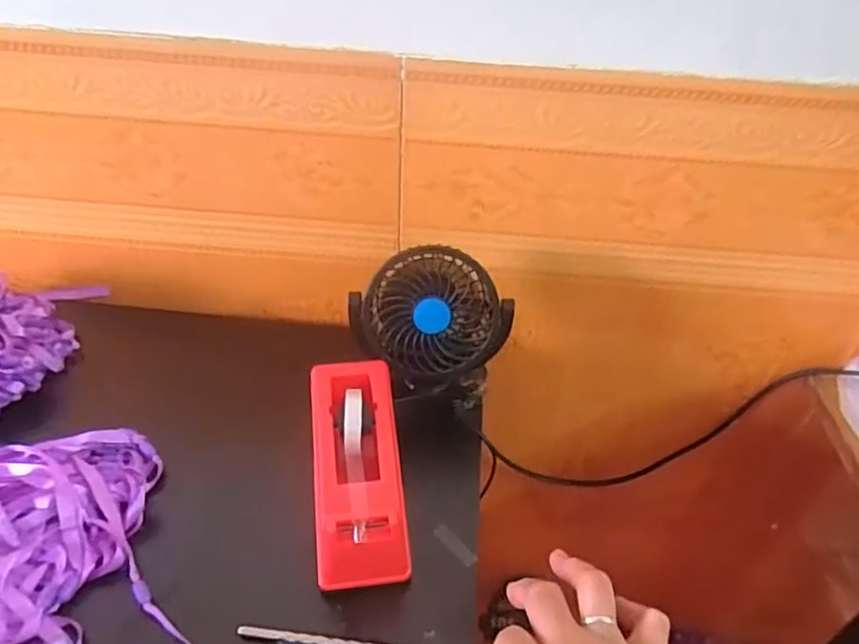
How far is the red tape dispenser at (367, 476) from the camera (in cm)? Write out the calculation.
Opposite edges: (345, 362), (366, 586)
Physical size ≈ 15.9 cm
Apparent size = sqrt((366 - 345)^2 + (586 - 362)^2) = 225 px
Focal length ≈ 620 px
Depth = focal length * physical size / apparent size = 620 * 15.9 / 225 = 43.8 cm
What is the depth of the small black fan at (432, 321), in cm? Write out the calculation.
Opposite edges: (348, 319), (514, 319)
Physical size ≈ 13.3 cm
Apparent size = 514 - 348 = 166 px
Depth = focal length * physical size / apparent size = 620 * 13.3 / 166 = 49.7 cm
